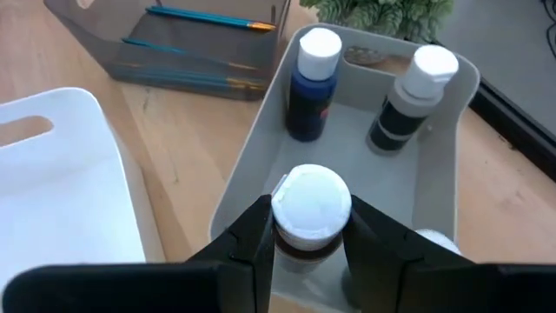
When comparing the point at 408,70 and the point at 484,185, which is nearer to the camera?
the point at 408,70

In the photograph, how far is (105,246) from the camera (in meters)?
0.21

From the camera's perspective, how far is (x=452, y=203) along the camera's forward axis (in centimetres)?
17.9

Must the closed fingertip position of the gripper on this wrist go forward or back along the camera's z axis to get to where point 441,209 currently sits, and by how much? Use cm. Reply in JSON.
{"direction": "forward", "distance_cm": 7.9}

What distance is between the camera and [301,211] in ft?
0.29

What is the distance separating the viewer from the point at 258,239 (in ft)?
0.22

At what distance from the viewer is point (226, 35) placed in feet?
1.07

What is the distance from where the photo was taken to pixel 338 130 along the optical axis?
265 millimetres

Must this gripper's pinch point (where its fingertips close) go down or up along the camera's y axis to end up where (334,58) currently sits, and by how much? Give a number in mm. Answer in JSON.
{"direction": "up", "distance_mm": 82}

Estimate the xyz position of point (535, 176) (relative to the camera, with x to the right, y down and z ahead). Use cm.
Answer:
(23.2, 1.7, 25.0)

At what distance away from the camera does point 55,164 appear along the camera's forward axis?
221 mm

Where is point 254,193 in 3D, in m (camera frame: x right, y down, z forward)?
(-0.019, 0.027, 0.209)

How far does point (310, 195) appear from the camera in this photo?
0.296ft

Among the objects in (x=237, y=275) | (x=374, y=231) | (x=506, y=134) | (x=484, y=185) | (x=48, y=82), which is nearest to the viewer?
(x=237, y=275)

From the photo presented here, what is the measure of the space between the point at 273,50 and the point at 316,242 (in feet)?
0.88

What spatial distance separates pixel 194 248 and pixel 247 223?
15.7 cm

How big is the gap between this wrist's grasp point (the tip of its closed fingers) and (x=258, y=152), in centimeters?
9.3

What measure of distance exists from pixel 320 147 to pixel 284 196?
172 millimetres

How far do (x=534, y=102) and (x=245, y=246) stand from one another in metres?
0.36

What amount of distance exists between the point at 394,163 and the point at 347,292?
119 millimetres

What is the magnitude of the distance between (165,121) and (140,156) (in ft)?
0.14

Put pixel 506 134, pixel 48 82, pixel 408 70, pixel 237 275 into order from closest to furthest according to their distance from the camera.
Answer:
1. pixel 237 275
2. pixel 408 70
3. pixel 506 134
4. pixel 48 82

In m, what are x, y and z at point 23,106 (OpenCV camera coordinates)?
(-0.165, -0.033, 0.177)

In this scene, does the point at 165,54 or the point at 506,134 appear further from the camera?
the point at 165,54

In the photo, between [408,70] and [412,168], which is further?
[412,168]

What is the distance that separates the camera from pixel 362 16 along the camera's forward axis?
22.1cm

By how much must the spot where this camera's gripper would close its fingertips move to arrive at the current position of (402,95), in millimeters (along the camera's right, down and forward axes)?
(73, -61, 79)
